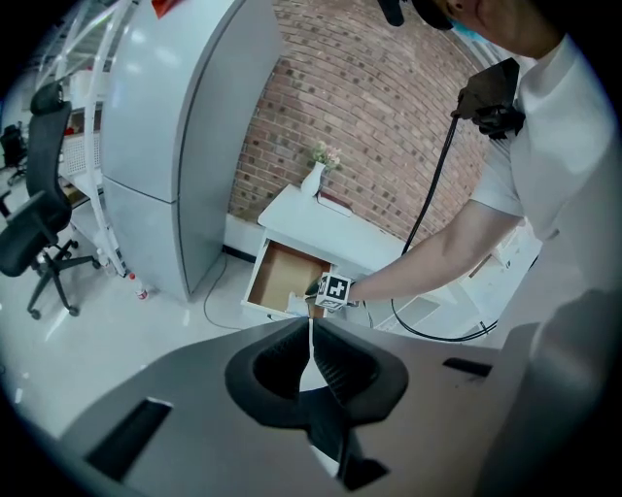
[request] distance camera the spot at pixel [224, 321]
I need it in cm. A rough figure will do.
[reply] Approx. 82 cm.
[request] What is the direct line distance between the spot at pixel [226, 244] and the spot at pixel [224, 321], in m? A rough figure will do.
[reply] Approx. 0.71 m.
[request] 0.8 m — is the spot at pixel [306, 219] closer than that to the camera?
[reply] Yes.
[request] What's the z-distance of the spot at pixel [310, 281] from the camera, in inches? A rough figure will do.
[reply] Approx. 27 in.
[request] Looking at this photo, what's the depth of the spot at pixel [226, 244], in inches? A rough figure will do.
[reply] Approx. 49 in.
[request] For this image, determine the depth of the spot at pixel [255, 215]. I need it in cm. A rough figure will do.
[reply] Approx. 113 cm.
